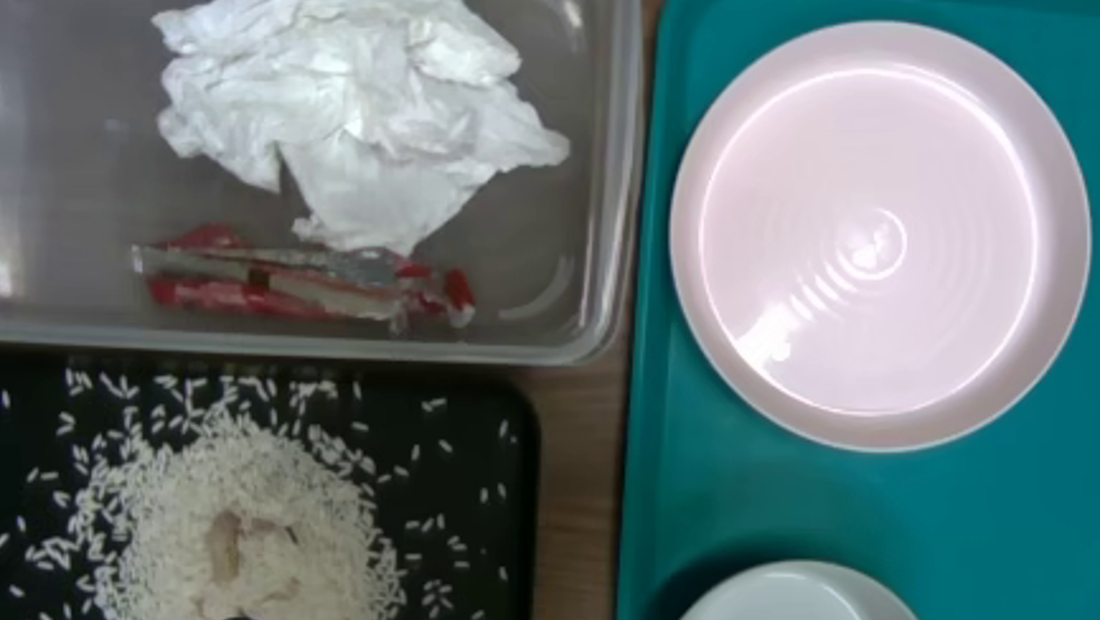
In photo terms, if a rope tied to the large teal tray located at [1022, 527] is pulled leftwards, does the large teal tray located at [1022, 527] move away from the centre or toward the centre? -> toward the centre
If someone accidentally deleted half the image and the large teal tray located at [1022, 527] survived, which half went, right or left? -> left
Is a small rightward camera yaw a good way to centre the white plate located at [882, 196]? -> yes
